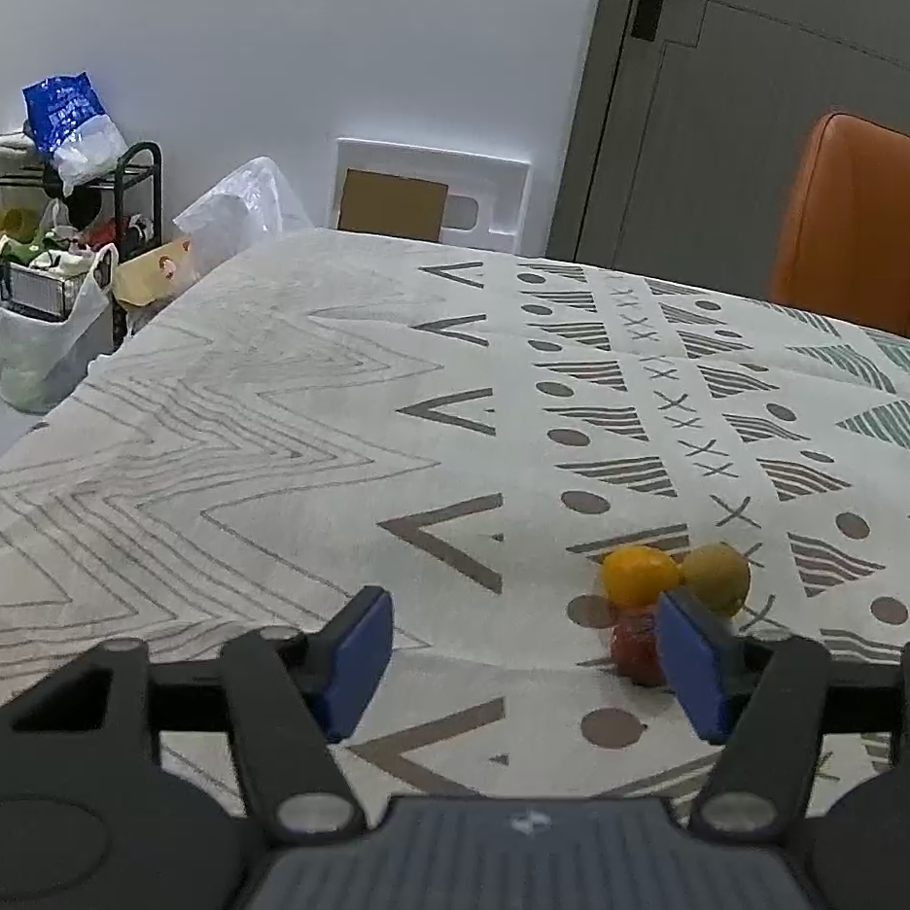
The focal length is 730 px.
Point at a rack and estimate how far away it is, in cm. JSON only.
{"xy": [126, 172], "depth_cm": 151.8}
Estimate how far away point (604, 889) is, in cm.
5.0
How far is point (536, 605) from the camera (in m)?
0.235
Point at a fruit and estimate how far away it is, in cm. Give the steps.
Position in the image: (634, 572)
Endpoints: (607, 597), (665, 553)
Size in the image = sqrt((665 - 607)^2 + (597 - 553)^2) = 73 px
Real size ≈ 2.4 cm
Depth = focal length * real size / size in the image = 730 * 2.4 / 73 = 24.0 cm
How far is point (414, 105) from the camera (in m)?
1.538
